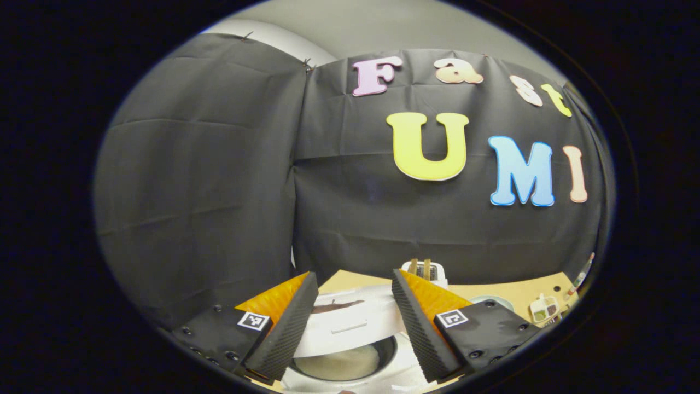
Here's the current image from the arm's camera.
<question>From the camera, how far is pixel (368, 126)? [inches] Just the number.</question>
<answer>29.4</answer>
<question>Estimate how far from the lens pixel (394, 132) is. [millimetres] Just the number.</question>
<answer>691</answer>
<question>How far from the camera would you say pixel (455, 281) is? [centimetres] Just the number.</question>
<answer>59.9</answer>
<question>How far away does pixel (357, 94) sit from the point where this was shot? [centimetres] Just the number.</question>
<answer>77.9</answer>
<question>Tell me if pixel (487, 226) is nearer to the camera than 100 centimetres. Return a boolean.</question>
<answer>True</answer>
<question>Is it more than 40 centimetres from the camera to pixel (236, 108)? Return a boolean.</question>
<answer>True</answer>
